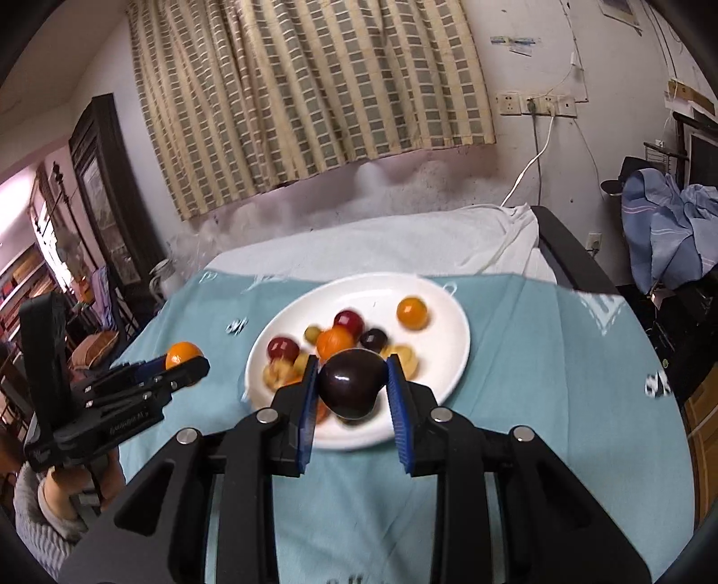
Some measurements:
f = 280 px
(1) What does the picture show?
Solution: A black gripper holds a dark round fruit over a white plate of assorted fruit on a teal-covered table, while another gripper at the left holds an orange fruit.
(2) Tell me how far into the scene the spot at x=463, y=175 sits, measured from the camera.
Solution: 92.9 cm.
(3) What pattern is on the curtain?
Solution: Rows of small dark rectangles
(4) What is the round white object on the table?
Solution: A plate
